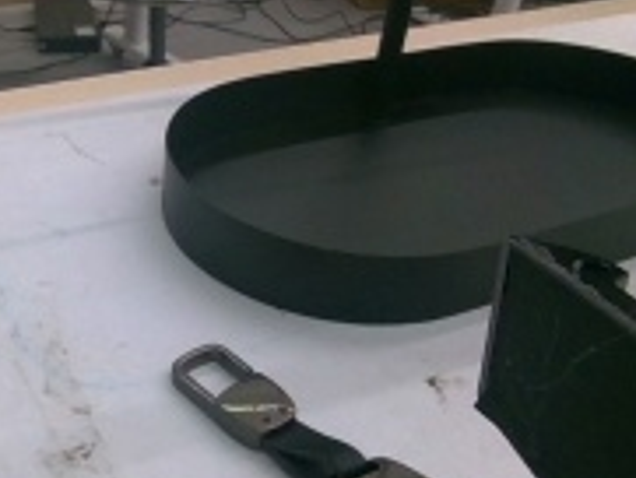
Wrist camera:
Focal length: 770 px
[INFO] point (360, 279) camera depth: 26.9 cm
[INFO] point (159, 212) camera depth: 32.3 cm
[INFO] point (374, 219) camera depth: 34.2 cm
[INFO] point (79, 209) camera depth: 31.5 cm
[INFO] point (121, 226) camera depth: 31.0 cm
